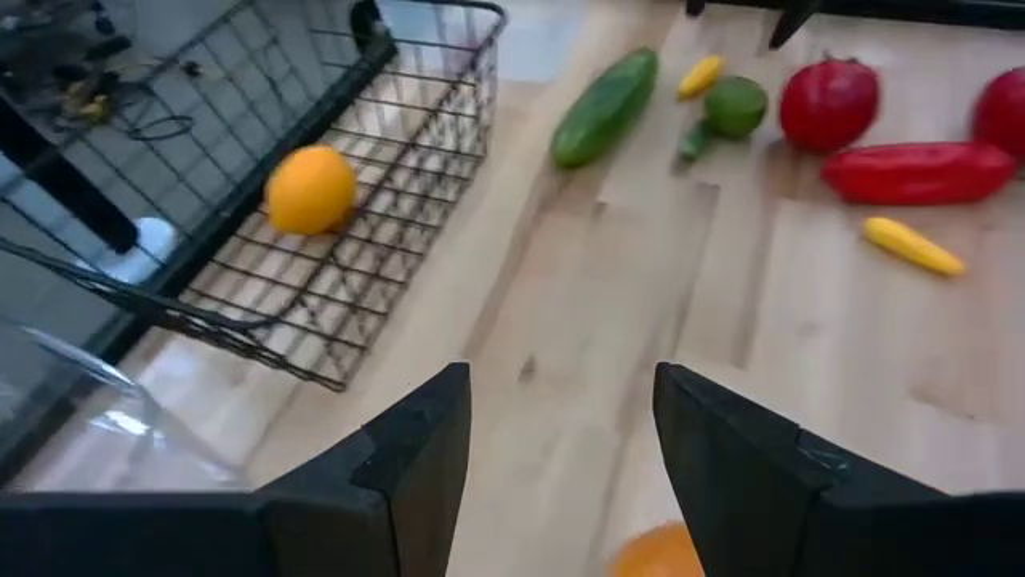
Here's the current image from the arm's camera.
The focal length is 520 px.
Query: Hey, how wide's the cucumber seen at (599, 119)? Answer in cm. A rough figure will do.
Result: 5 cm, roughly.
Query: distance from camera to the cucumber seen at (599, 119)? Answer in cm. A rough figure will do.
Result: Approximately 42 cm.
